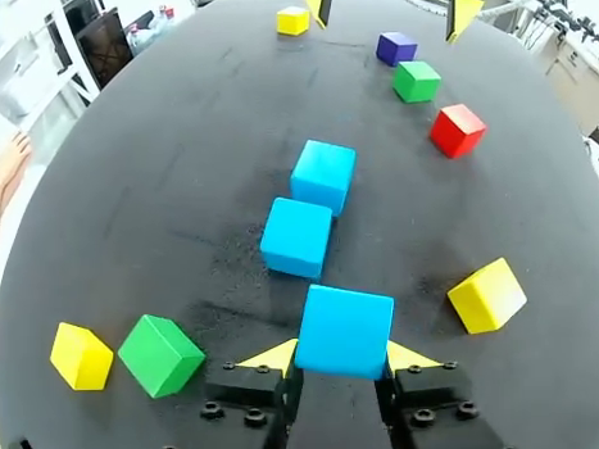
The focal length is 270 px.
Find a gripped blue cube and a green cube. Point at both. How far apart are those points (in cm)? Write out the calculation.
Gripped blue cube: at (346, 323), depth ≈ 9.1 cm
Green cube: at (162, 357), depth ≈ 9.9 cm
Offset across the image ≈ 9.0 cm
Depth offset = 9.9 − 9.1 = 0.8 cm
Straight-line distance = √(offset across the image² + depth offset²) = √(9.0² + 0.8²) = 9.0 cm
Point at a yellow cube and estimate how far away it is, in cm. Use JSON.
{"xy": [489, 295], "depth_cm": 12.5}
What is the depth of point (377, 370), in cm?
8.5
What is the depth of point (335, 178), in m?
0.143
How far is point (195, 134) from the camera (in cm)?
18.8
